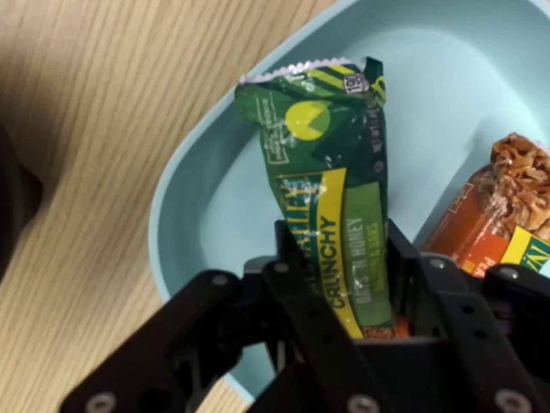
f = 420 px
How far off is the green granola bar near (324, 143) from whoever took this picture in inches? Round it. Leave out the unit.
5
Tell me: pixel (414, 238) or the orange granola bar near (495, 212), which is nearer the camera?
orange granola bar near (495, 212)
Seen from the camera, which is farther off, pixel (519, 179) or pixel (342, 96)?
pixel (519, 179)
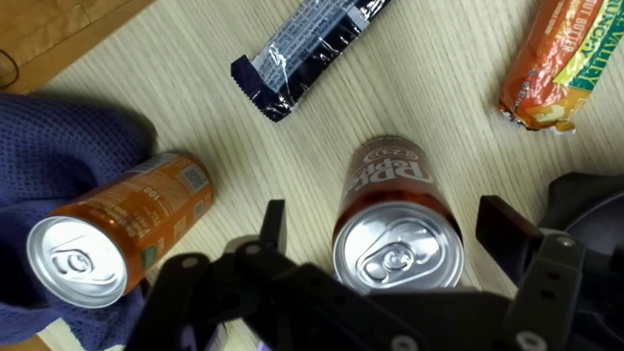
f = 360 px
How far off is the Dr Pepper can near (397, 210) from whoever took this picture in inches? Round it. Leave out the unit.
5
Tell me: pixel (193, 136) or pixel (54, 72), which is nearer the camera?
pixel (193, 136)
Seen from the camera, which is farther off, pixel (429, 210) or pixel (41, 113)?
pixel (41, 113)
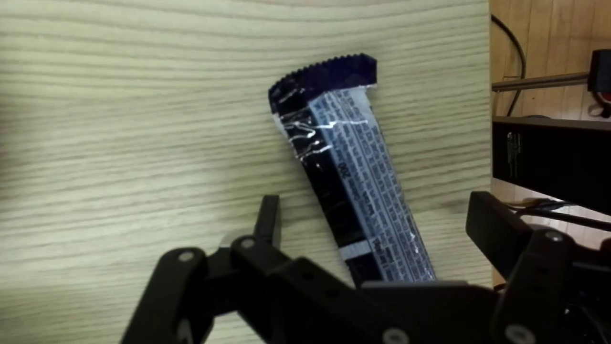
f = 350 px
How far off is the pale printed label near (362, 181) from whoever took this picture in inches? Round it. Leave out the unit.
6
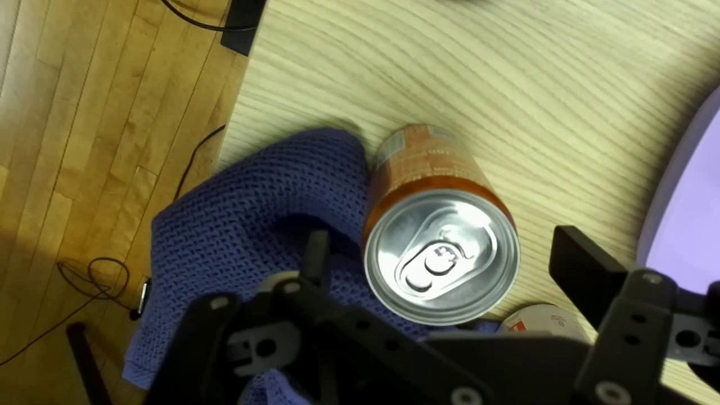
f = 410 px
How far off is the navy cloth near (259, 208) from whoever took this picture in inches? Round it. Leave out the unit.
8
